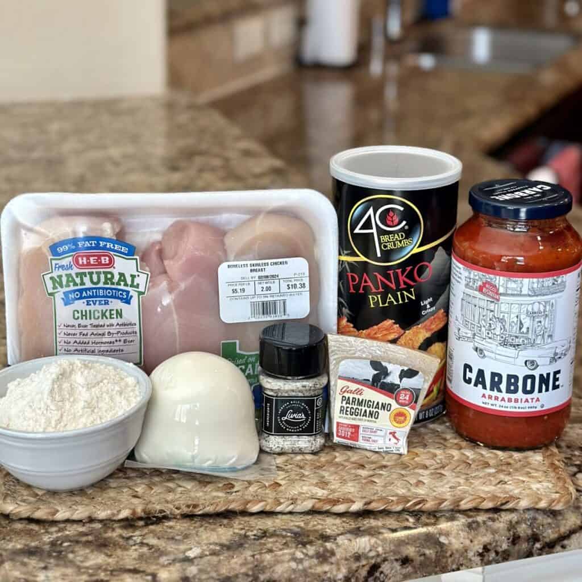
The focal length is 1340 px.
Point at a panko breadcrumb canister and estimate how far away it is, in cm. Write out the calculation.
Location: (397, 250)
Endpoints: (388, 145), (416, 420)
Size in the image = √((416 - 388)² + (420 - 145)²) = 276 px
Actual size ≈ 17.9 cm
Depth = focal length · actual size / size in the image = 1340 · 17.9 / 276 = 86.9 cm
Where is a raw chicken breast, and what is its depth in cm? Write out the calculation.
Location: (183, 293)
Endpoints: (149, 372), (194, 221)
Size in the image = √((194 - 149)² + (372 - 221)²) = 158 px
Actual size ≈ 10.4 cm
Depth = focal length · actual size / size in the image = 1340 · 10.4 / 158 = 88.2 cm
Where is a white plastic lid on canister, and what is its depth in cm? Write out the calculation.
Location: (395, 167)
Endpoints: (329, 165), (462, 169)
Size in the image = √((462 - 329)² + (169 - 165)²) = 133 px
Actual size ≈ 9.0 cm
Depth = focal length · actual size / size in the image = 1340 · 9.0 / 133 = 90.7 cm
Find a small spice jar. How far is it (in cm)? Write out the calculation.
Location: (292, 387)
Endpoints: (292, 321), (292, 452)
Size in the image = 452 - 321 = 131 px
Actual size ≈ 8.3 cm
Depth = focal length · actual size / size in the image = 1340 · 8.3 / 131 = 84.9 cm
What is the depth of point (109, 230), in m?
0.876
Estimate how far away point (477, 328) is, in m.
0.843
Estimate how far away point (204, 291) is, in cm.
88.3
